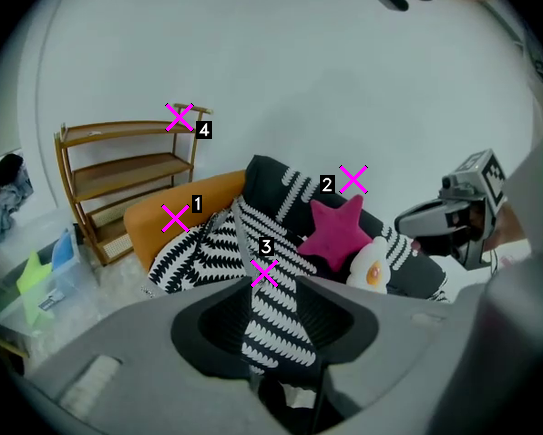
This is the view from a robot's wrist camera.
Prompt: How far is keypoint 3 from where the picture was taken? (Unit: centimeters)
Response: Around 46.5cm.

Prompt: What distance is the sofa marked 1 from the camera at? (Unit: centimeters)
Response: Around 38.6cm.

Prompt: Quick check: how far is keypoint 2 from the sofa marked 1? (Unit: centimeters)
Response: Around 76.9cm.

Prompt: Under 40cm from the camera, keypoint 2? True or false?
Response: False.

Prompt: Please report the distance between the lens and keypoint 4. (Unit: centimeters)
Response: Around 68.2cm.

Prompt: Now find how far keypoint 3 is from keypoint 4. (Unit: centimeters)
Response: Around 105.3cm.

